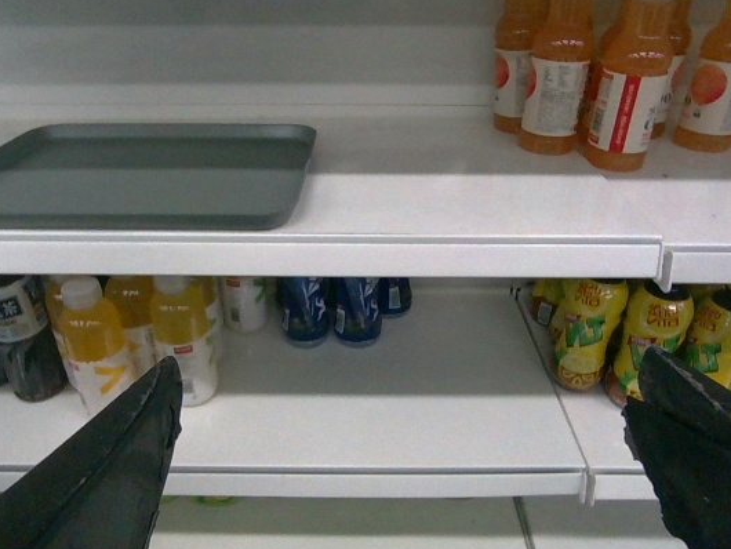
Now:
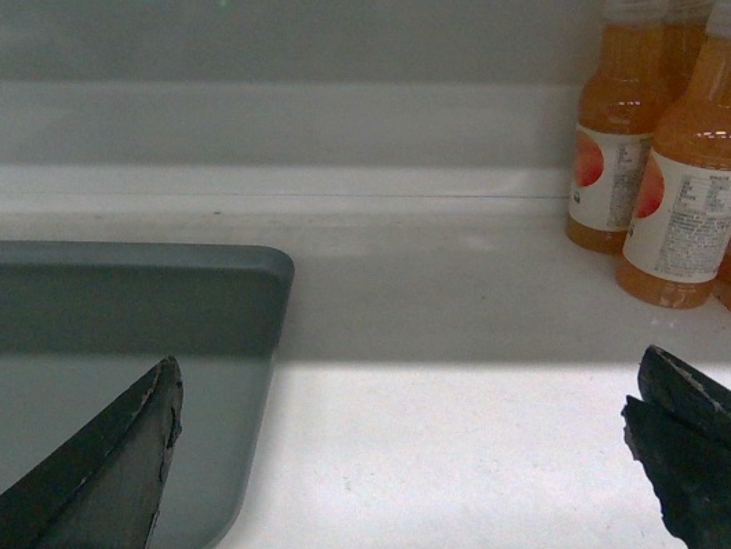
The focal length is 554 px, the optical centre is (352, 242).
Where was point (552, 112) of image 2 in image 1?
[483, 45]
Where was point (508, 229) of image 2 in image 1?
[455, 124]
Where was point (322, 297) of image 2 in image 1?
[333, 151]
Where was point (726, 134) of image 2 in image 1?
[568, 42]
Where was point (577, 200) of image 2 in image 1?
[496, 99]
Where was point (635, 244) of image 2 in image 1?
[525, 116]
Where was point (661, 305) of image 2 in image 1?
[542, 153]
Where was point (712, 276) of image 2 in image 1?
[569, 133]
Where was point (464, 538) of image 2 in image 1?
[407, 222]
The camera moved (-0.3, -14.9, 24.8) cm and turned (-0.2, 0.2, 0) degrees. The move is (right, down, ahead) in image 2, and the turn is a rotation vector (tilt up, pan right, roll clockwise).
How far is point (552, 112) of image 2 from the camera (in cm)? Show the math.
Same point in image 1: (483, 45)
Lens distortion: small
With the camera's turn undone = (483, 45) rotated by (0.2, -0.2, 0) degrees = (481, 43)
Disparity in x = 481 - 552 = -71 px
Pixels from centre = 481 - 352 = 129 px
Depth = (focal length * move right - pixels from centre * move ahead) / disparity = (554 * (-0.3) - 129 * 24.8) / (-71) = (-166.2 - 3199.2) / (-71) = -3365.4 / (-71) = 47.4 cm
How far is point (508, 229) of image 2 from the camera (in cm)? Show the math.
Same point in image 1: (455, 124)
Lens distortion: small
With the camera's turn undone = (455, 124) rotated by (0.2, -0.2, 0) degrees = (453, 122)
Disparity in y = 122 - 229 = -107 px
Pixels from centre = 122 - 242 = -120 px
Depth = (focal length * move down - pixels from centre * move ahead) / disparity = (554 * (-14.9) - (-120) * 24.8) / (-107) = (-8254.6 - (-2976)) / (-107) = -5278.6 / (-107) = 49.3 cm
